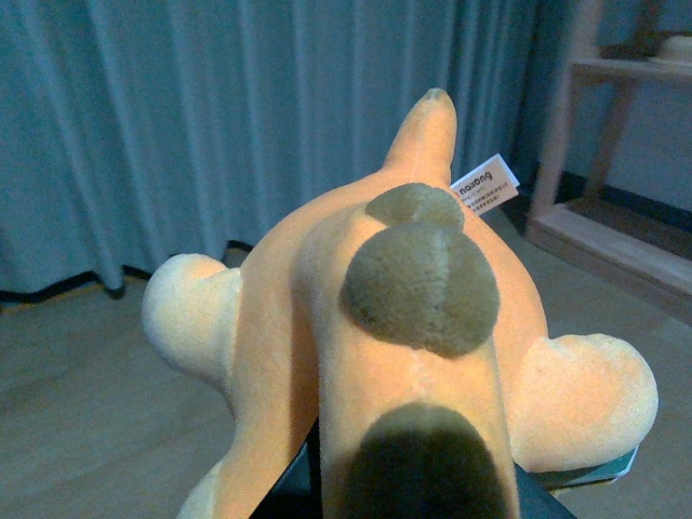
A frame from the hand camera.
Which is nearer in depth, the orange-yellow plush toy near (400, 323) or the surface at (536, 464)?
The orange-yellow plush toy near (400, 323)

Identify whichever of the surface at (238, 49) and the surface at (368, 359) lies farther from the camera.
The surface at (238, 49)

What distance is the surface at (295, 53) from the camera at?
92.6 centimeters

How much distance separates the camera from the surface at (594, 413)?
12.3 centimeters

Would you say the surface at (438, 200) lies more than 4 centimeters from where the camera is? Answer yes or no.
Yes

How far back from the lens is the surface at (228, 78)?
89.6 centimeters

